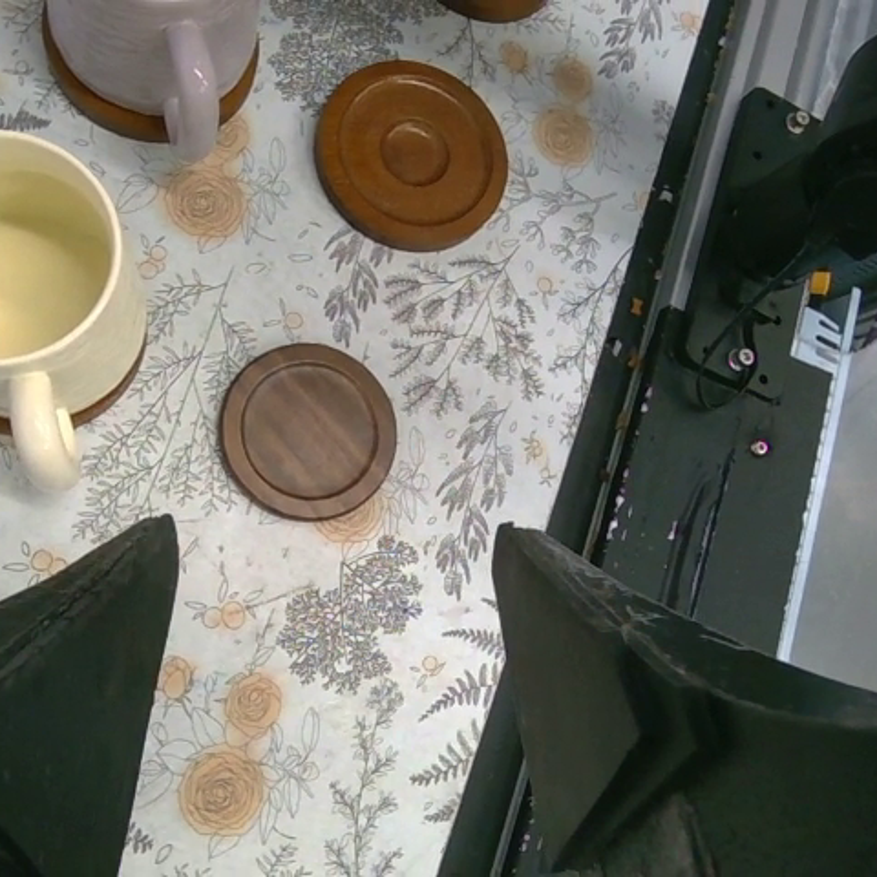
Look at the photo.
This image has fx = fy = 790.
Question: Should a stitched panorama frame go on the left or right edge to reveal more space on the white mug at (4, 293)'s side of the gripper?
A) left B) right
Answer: A

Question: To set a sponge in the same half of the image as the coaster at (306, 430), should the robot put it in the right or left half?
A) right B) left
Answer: B

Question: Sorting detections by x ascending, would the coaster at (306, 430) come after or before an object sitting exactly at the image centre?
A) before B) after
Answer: A

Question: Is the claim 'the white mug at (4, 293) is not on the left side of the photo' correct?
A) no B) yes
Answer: A

